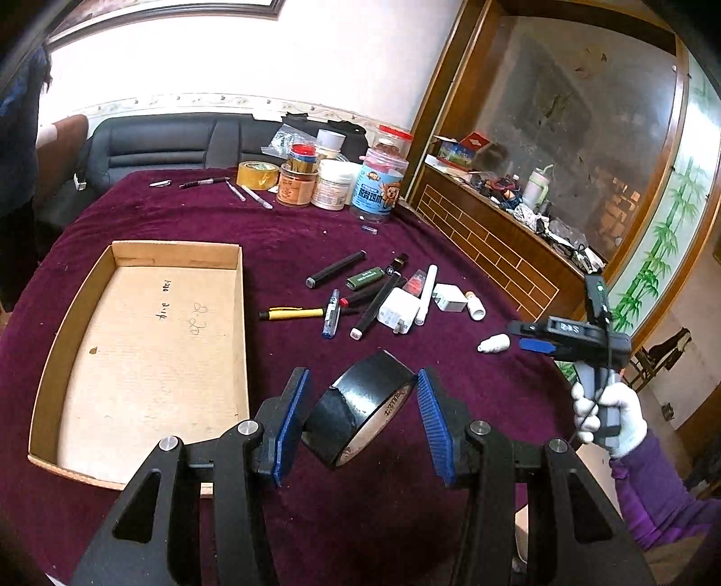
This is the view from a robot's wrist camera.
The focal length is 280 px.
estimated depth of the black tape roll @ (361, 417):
3.7 in
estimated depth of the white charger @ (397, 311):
14.0 in
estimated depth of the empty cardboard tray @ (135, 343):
8.4 in
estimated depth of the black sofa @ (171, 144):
40.2 in
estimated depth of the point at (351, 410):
3.8 in
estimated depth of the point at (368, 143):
67.6 in
